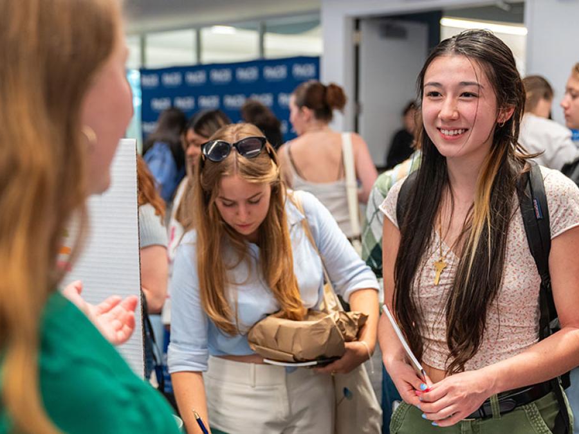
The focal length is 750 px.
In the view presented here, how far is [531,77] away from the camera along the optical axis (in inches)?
186

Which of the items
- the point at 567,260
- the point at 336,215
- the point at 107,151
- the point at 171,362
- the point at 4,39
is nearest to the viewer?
the point at 4,39

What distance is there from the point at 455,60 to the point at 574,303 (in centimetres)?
59

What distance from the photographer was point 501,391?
1626mm

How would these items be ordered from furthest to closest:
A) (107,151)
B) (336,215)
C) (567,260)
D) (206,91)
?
(206,91) > (336,215) > (567,260) > (107,151)

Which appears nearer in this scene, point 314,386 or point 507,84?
point 507,84

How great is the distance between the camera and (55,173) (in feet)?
2.19

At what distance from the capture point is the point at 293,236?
2.23 metres

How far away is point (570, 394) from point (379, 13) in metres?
5.67

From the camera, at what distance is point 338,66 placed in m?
8.24

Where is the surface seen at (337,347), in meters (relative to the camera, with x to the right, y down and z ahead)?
(0.13, 0.36, 2.07)

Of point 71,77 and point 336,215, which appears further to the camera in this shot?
point 336,215

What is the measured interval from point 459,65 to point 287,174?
273 centimetres

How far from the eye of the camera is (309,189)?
4242mm

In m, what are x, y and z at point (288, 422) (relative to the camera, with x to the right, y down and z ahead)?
(0.00, 0.58, 2.11)

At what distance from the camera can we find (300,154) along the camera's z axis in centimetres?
440

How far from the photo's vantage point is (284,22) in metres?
9.74

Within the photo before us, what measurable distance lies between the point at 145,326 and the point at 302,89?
2.89 metres

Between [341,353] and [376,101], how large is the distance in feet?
21.7

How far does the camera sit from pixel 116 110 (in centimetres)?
78

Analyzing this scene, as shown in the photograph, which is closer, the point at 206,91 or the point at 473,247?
the point at 473,247

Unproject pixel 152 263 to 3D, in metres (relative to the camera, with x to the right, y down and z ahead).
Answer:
(-0.52, 0.18, 2.83)

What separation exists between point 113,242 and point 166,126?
3945 millimetres
